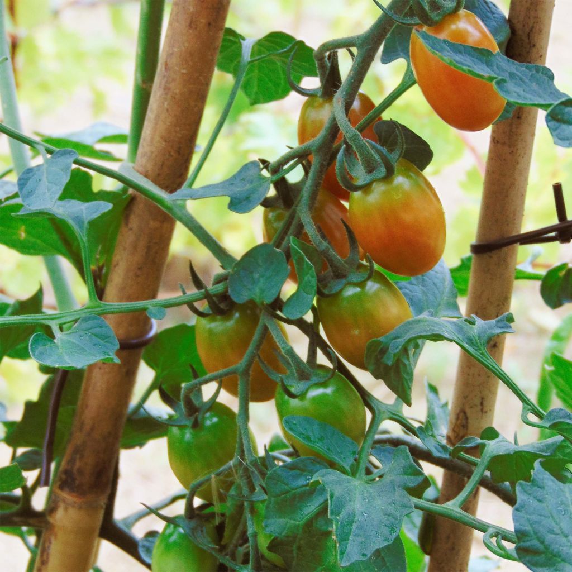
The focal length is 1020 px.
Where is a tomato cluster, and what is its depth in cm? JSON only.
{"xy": [344, 310], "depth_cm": 33.9}
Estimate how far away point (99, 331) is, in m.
0.333
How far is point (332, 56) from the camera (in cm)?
35.5
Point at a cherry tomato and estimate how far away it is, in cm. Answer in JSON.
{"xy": [452, 81], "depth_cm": 31.8}
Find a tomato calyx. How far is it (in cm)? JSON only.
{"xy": [367, 161], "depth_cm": 32.9}
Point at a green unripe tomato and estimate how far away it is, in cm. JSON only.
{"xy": [205, 451], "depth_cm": 35.8}
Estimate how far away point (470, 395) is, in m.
0.421
